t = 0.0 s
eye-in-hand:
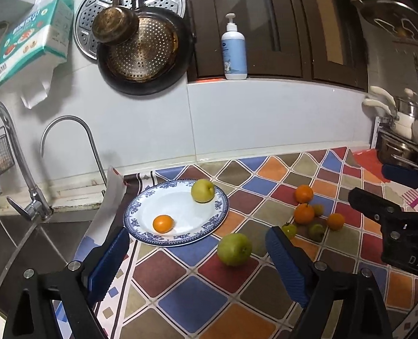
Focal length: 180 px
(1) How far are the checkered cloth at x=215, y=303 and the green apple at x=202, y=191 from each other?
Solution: approx. 8.9 inches
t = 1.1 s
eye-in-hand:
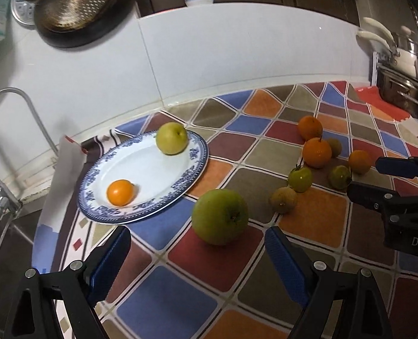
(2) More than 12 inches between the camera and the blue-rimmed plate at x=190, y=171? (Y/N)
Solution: N
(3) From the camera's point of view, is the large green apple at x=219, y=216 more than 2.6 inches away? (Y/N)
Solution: Y
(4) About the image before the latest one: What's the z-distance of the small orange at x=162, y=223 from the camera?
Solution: approx. 12.1 inches
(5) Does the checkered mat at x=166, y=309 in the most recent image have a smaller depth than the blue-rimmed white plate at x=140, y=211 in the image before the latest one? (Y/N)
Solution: Y
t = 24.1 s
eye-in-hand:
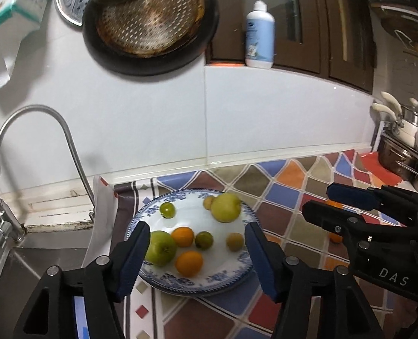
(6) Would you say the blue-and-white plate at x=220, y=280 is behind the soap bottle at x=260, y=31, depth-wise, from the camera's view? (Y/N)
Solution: N
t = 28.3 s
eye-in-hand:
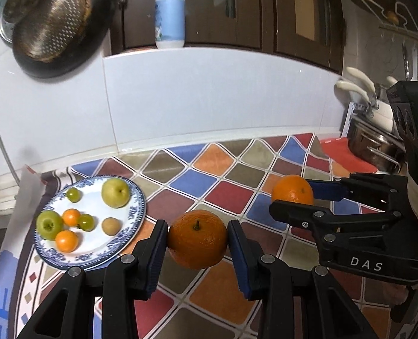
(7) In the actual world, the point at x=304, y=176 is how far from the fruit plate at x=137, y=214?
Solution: approx. 13.8 inches
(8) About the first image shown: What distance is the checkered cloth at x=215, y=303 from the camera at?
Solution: approx. 7.6 inches
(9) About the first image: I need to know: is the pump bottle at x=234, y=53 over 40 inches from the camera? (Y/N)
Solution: N
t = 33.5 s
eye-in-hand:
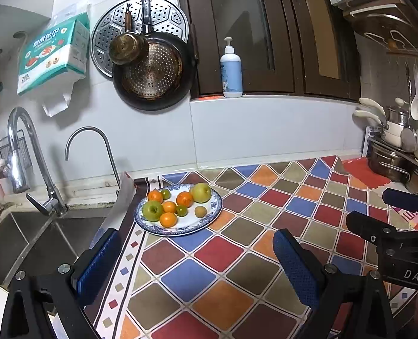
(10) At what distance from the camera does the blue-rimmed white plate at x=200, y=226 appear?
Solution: approx. 14.6 inches
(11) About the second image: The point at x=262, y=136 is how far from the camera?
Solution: approx. 11.6 inches
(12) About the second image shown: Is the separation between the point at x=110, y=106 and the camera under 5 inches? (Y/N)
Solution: N
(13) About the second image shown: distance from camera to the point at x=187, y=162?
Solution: approx. 10.2 inches
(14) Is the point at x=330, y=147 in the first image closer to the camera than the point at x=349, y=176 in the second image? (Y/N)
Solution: N
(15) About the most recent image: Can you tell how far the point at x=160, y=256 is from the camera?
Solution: approx. 12.4 inches
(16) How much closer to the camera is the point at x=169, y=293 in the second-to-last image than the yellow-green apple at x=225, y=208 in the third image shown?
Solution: 4.5 inches
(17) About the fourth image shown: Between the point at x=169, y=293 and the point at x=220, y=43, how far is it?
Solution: approx. 19.5 inches
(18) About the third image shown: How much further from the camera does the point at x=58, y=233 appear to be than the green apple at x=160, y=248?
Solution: approx. 2.4 inches
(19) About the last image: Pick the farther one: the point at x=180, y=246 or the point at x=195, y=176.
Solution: the point at x=195, y=176
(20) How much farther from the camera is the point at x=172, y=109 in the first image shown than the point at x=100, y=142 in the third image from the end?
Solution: 4.7 inches
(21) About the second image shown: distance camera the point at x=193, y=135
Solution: approx. 12.0 inches
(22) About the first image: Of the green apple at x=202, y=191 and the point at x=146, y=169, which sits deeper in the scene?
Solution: the point at x=146, y=169
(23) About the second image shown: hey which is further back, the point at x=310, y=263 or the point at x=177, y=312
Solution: the point at x=177, y=312
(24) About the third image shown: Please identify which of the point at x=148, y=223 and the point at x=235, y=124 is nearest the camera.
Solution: the point at x=148, y=223
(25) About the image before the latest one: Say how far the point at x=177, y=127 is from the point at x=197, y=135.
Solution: approx. 2.0 inches
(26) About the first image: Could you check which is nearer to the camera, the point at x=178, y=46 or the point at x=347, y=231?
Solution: the point at x=347, y=231
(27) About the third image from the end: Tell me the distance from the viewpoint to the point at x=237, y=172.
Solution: approx. 15.4 inches
